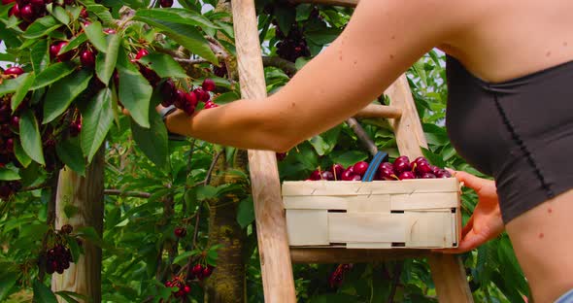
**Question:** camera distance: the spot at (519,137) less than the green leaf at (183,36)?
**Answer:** Yes

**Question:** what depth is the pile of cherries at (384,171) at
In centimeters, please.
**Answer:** 180.4 cm

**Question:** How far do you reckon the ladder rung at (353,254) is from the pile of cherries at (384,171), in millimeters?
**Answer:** 160 mm

